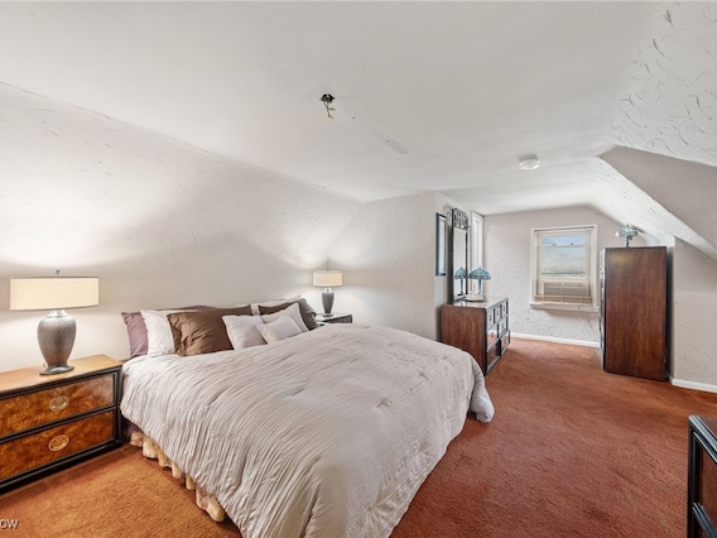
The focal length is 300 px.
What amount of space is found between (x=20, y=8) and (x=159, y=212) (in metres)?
1.63

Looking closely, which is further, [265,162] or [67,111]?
[265,162]

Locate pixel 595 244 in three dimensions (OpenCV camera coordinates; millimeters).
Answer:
(3803, -396, 4917)

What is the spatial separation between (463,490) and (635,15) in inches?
95.1

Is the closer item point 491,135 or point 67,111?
point 67,111

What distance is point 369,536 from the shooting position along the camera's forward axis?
4.11 ft

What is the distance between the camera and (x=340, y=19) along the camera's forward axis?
1.21 m

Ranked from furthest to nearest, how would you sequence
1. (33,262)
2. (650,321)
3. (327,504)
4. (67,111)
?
(650,321), (33,262), (67,111), (327,504)

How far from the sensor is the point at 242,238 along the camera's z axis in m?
3.51

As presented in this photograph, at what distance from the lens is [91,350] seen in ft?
7.89

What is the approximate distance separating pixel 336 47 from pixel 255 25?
0.35m

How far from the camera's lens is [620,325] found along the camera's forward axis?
12.3 feet

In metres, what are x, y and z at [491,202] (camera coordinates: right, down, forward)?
(2.07, -1.03, 4.72)

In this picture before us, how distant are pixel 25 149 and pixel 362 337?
2598mm

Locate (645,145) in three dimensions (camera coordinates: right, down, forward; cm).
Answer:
(217, -93, 232)

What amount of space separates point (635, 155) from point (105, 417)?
464 centimetres

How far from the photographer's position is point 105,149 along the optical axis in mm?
2021

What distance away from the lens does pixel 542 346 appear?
16.2 ft

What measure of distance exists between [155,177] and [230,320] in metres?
1.33

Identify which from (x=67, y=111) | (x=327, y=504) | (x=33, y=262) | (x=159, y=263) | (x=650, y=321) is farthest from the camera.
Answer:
(x=650, y=321)

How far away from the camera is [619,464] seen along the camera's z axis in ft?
6.69

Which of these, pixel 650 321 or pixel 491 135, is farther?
pixel 650 321

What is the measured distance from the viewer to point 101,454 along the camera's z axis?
2.05 m
